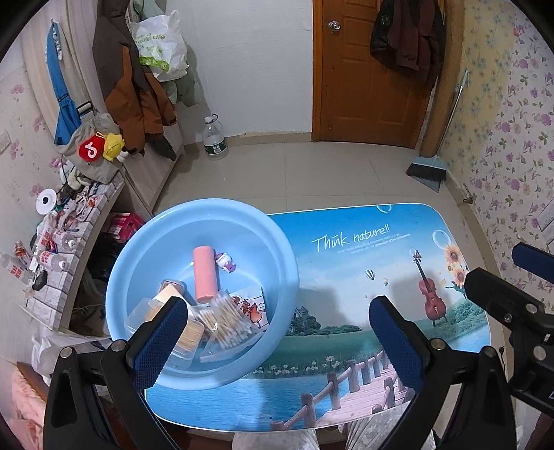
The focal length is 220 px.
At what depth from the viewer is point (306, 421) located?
0.625 feet

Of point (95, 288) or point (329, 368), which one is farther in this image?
point (95, 288)

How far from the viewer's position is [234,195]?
4.142ft

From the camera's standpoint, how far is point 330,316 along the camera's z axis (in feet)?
0.934

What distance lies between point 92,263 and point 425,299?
1214 millimetres

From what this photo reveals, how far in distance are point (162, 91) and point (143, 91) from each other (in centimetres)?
13.5

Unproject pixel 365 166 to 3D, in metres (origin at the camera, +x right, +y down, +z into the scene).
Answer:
(0.603, -0.406, 1.370)

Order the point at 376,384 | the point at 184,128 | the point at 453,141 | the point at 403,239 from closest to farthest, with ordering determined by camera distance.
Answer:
the point at 376,384 < the point at 403,239 < the point at 453,141 < the point at 184,128

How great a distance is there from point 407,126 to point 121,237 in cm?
202.9

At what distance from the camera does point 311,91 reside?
126.5 centimetres

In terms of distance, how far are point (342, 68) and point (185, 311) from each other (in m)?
1.522

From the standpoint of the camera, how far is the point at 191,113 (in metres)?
1.351

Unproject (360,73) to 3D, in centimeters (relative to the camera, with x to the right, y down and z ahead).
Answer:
(54.4, -100.5, 110.6)

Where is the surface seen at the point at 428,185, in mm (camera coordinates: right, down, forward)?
(1037, -283, 1231)

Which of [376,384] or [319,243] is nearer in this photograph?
[376,384]

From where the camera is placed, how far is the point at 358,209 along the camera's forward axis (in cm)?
41.2

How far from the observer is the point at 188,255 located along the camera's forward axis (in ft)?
1.111

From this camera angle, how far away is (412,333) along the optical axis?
0.070 metres

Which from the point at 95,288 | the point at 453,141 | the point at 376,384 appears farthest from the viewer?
the point at 453,141

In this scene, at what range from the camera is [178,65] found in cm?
73.5

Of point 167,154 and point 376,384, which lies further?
point 167,154

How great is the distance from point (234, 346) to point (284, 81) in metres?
1.465

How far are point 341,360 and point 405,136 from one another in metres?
1.788
